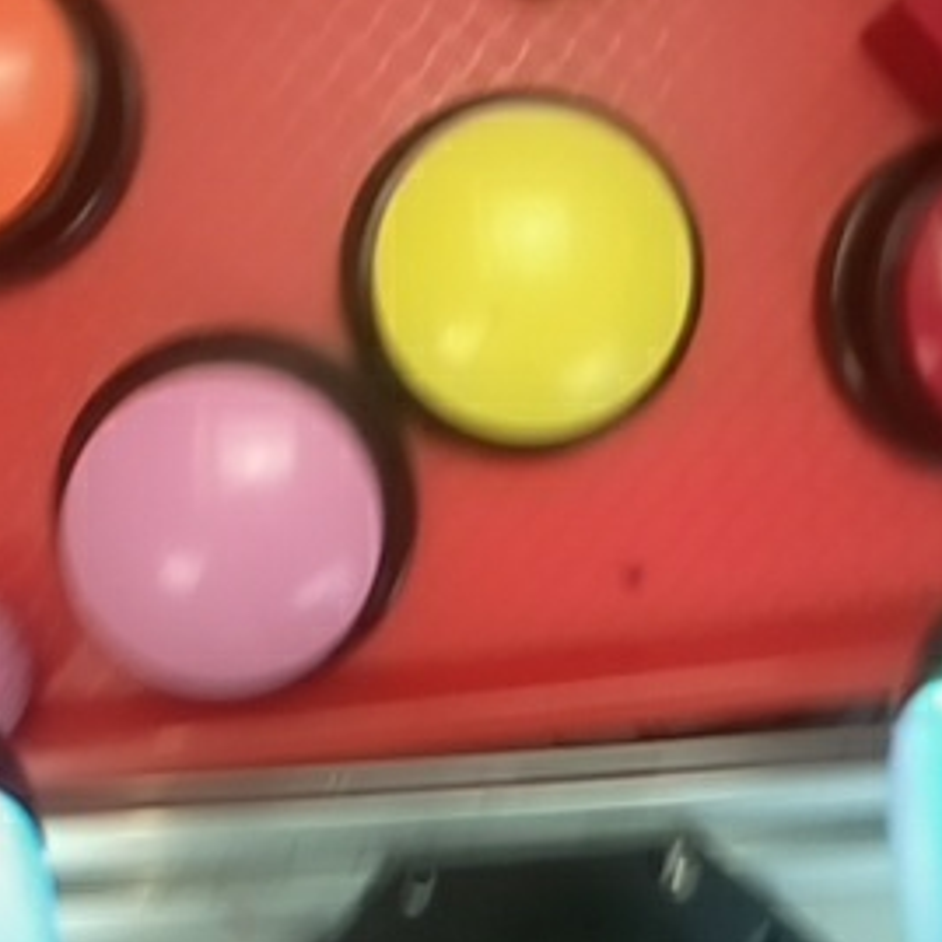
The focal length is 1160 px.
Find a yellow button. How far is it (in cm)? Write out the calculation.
Position in the image: (530, 250)
Opposite edges: (433, 126), (623, 411)
Apparent size = √((623 − 433)² + (411 − 126)²) = 343 px
True size ≈ 7.6 cm
Depth = focal length × true size / apparent size = 1160 × 7.6 / 343 = 25.7 cm
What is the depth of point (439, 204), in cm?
25.1
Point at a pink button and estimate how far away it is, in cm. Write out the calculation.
Position in the image: (236, 520)
Opposite edges: (100, 643), (349, 412)
Apparent size = √((349 − 100)² + (643 − 412)²) = 340 px
True size ≈ 7.5 cm
Depth = focal length × true size / apparent size = 1160 × 7.5 / 340 = 25.6 cm
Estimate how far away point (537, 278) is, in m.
0.249
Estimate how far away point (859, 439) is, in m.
0.294
